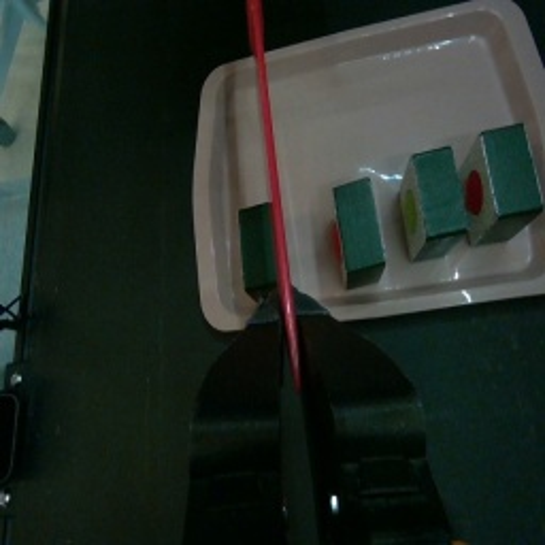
Compared with point (x=258, y=226), point (x=262, y=182) is farther from the lens by 0.042 metres.
Seen from the camera, point (x=175, y=154) lies at a depth of 0.242 metres.
Looking through the camera, point (x=331, y=143) is about 0.219 metres away.
From the camera's viewpoint, the closer of point (x=177, y=524) and point (x=354, y=401) is point (x=354, y=401).
From the look of it, point (x=516, y=301) is 0.180 metres from the camera.
